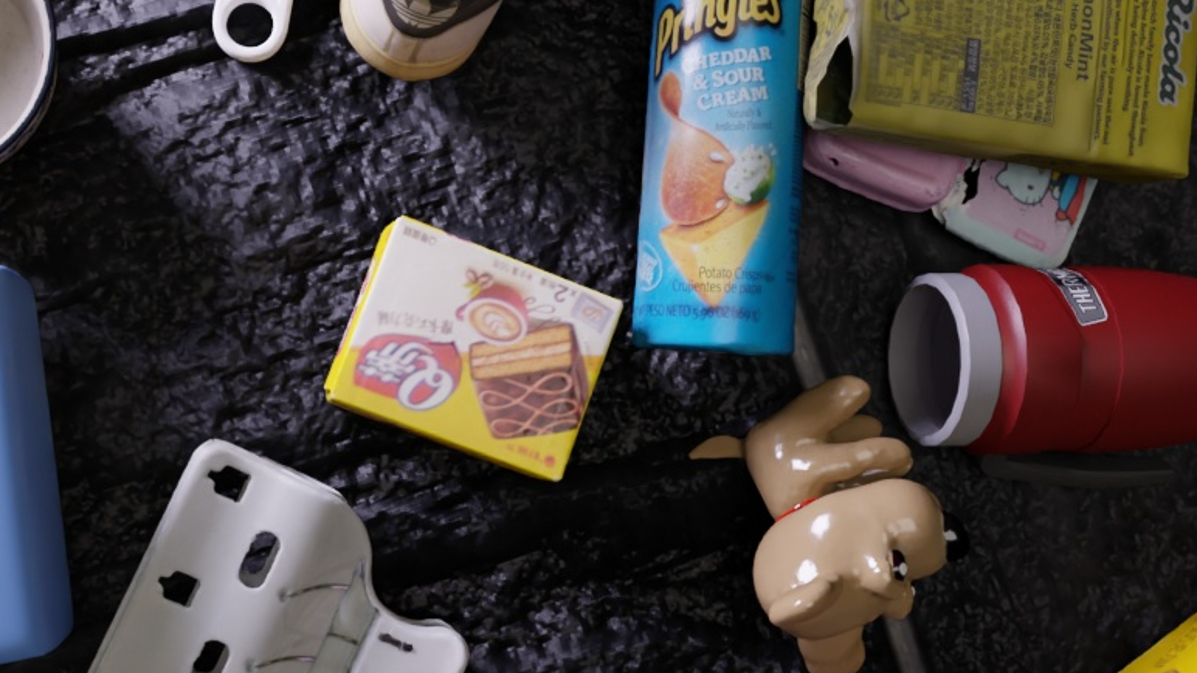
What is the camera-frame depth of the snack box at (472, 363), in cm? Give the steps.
Edge pixels: (352, 311), (591, 396)
Real span across the view: about 11.0 cm
Span in the image = sqrt((591 - 352)^2 + (396 - 311)^2) = 254 px
Focal length: about 1420 px
Distance = focal length * real span / span in the image = 1420 * 11.0 / 254 = 61.5 cm
